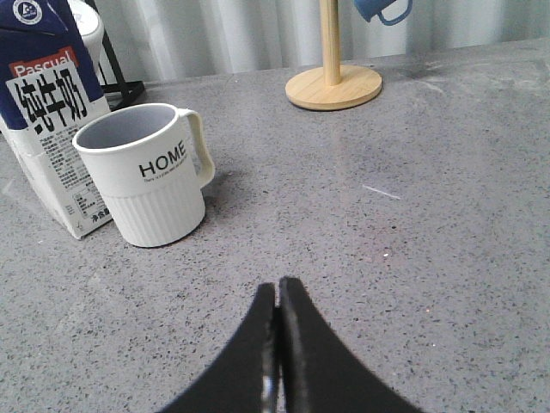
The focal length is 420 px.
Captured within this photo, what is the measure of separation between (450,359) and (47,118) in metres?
0.326

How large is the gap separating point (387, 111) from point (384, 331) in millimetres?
313

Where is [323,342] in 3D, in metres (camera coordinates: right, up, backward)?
(0.010, -0.028, -0.081)

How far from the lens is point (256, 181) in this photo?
0.417m

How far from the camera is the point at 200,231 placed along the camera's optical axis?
364 millimetres

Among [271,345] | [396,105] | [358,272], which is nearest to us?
[271,345]

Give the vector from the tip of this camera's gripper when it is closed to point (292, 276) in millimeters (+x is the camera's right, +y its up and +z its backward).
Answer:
(12, -25, -186)

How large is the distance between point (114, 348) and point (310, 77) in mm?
444

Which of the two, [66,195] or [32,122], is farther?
[66,195]

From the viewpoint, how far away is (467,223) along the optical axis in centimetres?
32.1

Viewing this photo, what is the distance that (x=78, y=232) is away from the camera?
378mm

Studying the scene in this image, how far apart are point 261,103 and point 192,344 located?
1.258 feet

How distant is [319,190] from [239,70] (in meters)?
0.416

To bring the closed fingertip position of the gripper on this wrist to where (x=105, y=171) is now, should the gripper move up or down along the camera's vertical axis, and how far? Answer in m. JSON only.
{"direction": "up", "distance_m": 0.050}

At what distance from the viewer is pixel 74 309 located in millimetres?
311

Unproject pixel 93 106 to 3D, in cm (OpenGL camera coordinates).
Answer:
(-15.0, 7.5, -35.6)

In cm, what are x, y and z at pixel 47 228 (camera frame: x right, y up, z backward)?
(-21.3, -3.0, -40.5)

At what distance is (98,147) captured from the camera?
1.151 ft

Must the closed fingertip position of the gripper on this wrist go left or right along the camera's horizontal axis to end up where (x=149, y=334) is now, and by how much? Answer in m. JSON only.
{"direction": "left", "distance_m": 0.084}

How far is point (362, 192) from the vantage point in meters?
0.374

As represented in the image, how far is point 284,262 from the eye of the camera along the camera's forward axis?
31.6cm

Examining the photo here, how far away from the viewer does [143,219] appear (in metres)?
0.337

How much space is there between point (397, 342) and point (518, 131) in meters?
0.280

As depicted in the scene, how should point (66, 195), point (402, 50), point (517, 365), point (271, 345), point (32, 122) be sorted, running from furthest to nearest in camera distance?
point (402, 50) → point (66, 195) → point (32, 122) → point (517, 365) → point (271, 345)

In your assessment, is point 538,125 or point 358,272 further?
point 538,125

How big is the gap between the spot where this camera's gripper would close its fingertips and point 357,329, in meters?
0.157
